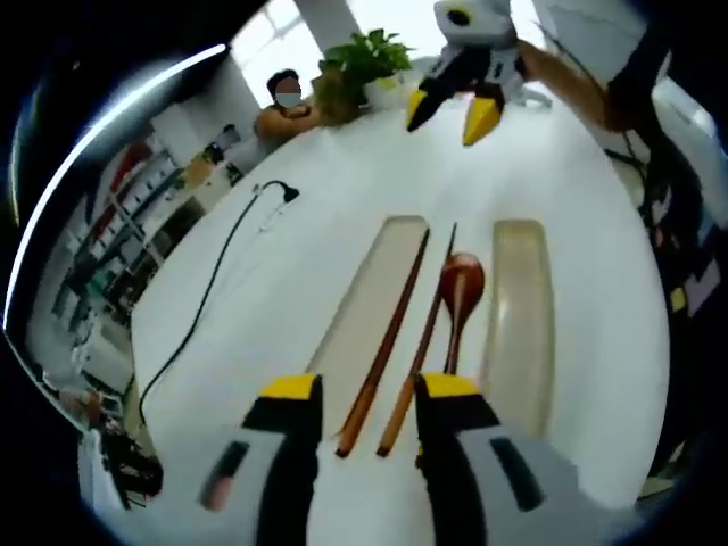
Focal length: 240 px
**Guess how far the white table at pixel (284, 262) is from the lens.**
approx. 12.3 inches

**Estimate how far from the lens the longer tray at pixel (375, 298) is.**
approx. 8.7 inches

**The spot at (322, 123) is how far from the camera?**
approx. 35.2 inches

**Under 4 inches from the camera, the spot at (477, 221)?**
no

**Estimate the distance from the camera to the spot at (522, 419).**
approx. 4.3 inches

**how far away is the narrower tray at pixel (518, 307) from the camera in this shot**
approx. 6.4 inches

